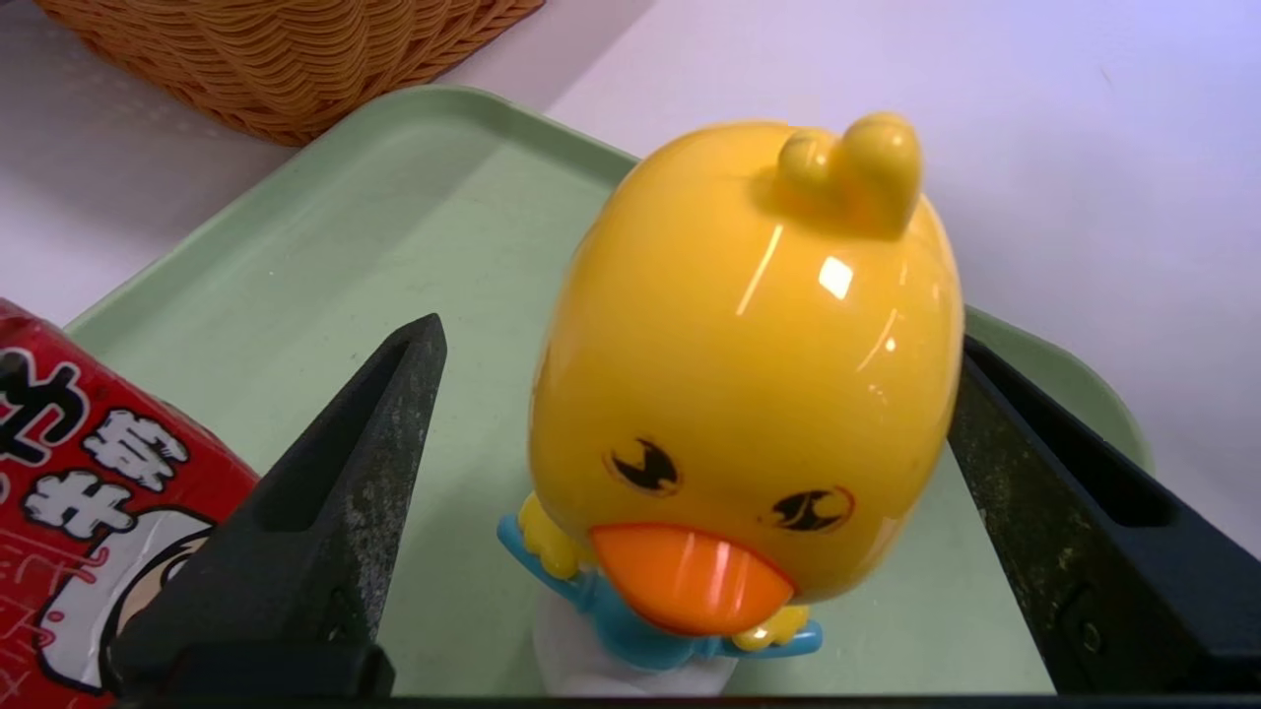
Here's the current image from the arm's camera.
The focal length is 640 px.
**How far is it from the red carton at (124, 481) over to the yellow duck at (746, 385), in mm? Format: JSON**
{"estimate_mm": 96}

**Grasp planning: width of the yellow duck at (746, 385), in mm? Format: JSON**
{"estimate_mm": 42}

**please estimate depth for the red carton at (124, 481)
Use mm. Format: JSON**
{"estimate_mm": 95}

